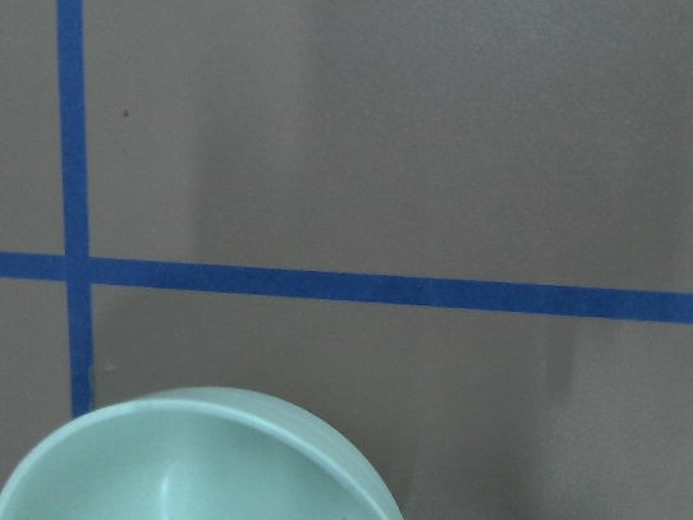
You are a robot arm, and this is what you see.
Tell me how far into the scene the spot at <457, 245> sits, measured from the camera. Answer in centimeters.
The depth is 19.6 cm.

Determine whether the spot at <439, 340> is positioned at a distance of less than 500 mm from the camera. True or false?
True.

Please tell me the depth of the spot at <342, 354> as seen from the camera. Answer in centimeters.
Around 20.9 cm.

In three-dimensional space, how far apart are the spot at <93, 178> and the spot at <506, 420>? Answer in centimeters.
I get 17.1 cm.

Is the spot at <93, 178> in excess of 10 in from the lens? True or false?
False.

